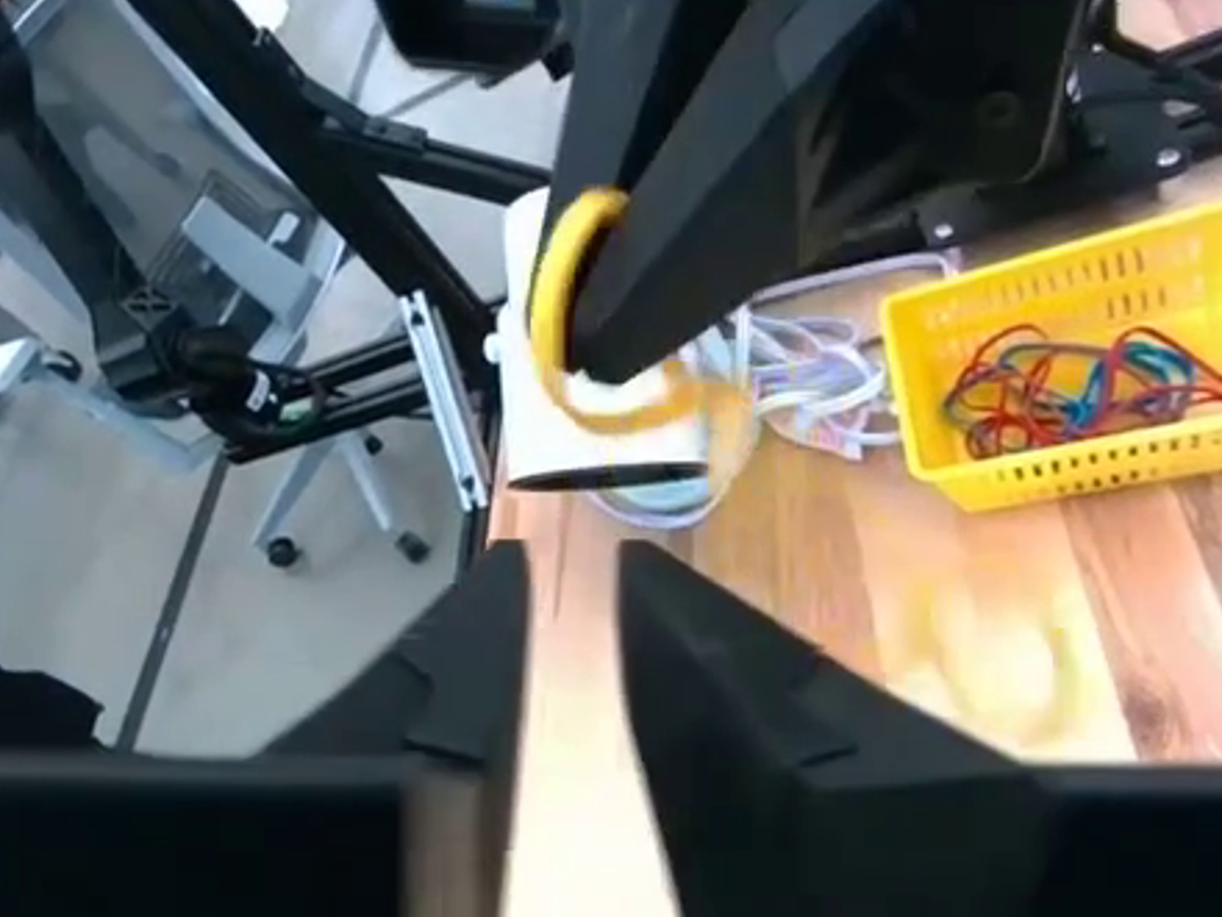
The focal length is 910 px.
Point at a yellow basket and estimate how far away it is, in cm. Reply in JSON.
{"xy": [1187, 276], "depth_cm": 41.6}
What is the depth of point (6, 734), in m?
0.581
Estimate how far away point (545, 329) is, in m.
0.102
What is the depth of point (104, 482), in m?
2.788
